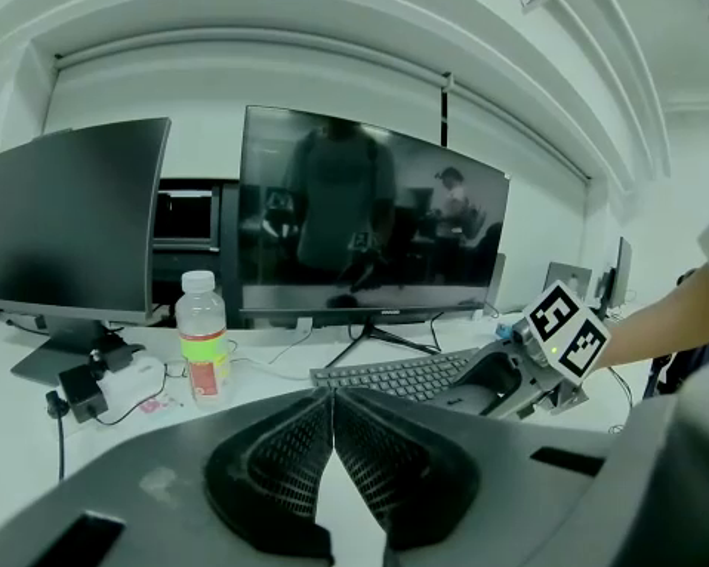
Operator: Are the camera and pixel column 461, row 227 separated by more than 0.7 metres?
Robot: no
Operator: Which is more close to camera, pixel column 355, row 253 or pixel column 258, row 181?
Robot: pixel column 258, row 181
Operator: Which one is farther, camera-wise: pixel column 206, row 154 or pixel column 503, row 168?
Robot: pixel column 503, row 168
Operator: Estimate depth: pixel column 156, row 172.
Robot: approximately 0.229 metres
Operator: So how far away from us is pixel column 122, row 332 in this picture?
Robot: approximately 0.370 metres
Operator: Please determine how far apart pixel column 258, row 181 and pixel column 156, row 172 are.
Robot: approximately 0.159 metres
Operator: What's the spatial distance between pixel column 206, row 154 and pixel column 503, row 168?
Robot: approximately 1.361 metres
